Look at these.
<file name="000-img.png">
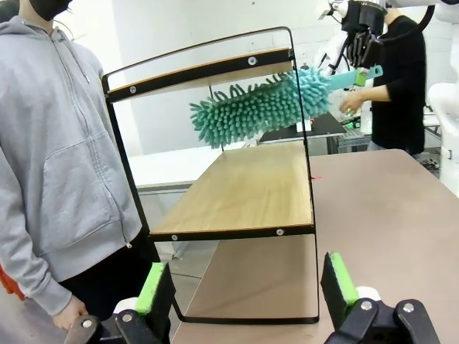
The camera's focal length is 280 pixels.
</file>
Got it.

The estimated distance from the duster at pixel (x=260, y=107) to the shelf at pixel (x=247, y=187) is 0.172 m.
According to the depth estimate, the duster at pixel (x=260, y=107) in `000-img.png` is 0.515 m from the camera.
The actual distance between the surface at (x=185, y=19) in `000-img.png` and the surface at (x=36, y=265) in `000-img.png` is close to 3.347 m.
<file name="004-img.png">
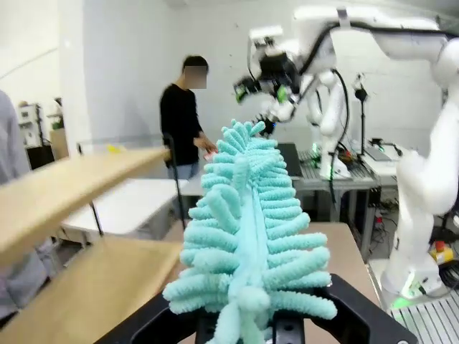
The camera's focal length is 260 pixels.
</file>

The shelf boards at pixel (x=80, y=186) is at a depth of 0.235 m.
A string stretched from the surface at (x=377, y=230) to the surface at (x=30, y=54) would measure 4.777 m.
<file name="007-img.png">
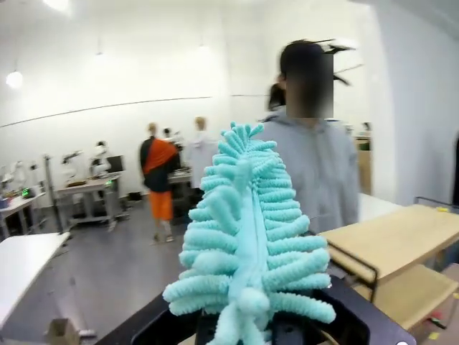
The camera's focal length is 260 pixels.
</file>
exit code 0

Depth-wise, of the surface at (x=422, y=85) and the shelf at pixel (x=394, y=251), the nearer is the shelf at pixel (x=394, y=251).
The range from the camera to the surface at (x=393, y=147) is 1.753 m.
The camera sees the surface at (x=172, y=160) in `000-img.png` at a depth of 1.417 m.
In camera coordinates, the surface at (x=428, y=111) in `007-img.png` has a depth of 1.833 m.
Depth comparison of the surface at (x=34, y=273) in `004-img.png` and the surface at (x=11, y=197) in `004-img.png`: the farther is the surface at (x=34, y=273) in `004-img.png`.
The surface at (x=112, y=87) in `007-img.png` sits 5.156 m from the camera.
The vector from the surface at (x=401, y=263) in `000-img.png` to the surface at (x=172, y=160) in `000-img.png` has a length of 1.195 m.
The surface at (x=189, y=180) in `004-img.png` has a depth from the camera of 2.049 m.
